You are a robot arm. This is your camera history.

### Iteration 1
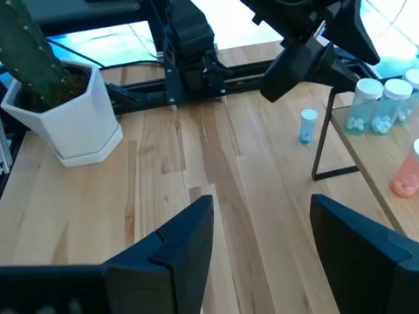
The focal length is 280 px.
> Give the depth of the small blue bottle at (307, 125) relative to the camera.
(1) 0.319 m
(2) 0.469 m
(2) 0.469 m

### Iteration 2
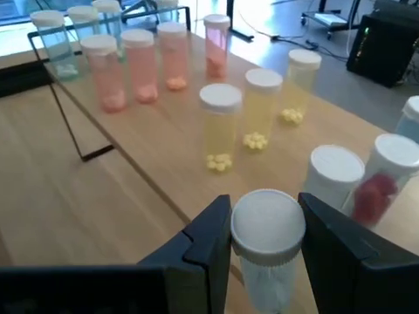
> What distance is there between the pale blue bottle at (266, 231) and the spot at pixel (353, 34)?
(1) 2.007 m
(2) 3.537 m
(2) 3.537 m
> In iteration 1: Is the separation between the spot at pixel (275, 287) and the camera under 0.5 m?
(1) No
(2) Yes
(2) Yes
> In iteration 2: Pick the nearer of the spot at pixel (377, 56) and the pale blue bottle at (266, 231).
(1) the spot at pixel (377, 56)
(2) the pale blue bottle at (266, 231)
(2) the pale blue bottle at (266, 231)

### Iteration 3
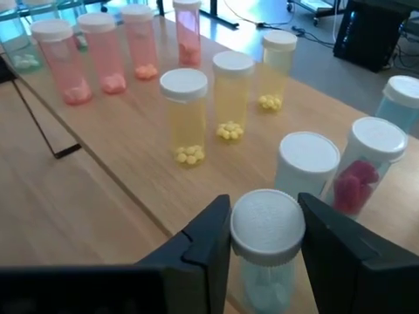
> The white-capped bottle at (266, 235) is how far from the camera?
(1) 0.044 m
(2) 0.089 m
(2) 0.089 m
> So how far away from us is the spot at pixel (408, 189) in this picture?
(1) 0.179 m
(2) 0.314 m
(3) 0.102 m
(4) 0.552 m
(1) 0.179 m
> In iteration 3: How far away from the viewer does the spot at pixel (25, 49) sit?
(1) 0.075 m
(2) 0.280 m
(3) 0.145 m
(2) 0.280 m
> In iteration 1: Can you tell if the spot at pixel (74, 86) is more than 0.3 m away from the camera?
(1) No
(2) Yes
(2) Yes
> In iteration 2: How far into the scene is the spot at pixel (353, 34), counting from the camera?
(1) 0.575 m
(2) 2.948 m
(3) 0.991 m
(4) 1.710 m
(2) 2.948 m
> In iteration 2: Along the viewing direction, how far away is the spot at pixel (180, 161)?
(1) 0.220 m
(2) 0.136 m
(1) 0.220 m
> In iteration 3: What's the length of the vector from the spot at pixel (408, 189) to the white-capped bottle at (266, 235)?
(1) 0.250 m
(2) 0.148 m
(2) 0.148 m
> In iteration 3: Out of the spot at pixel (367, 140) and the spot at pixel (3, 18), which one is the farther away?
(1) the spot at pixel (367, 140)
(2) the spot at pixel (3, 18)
(2) the spot at pixel (3, 18)
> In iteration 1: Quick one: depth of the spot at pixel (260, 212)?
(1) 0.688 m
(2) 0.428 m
(2) 0.428 m
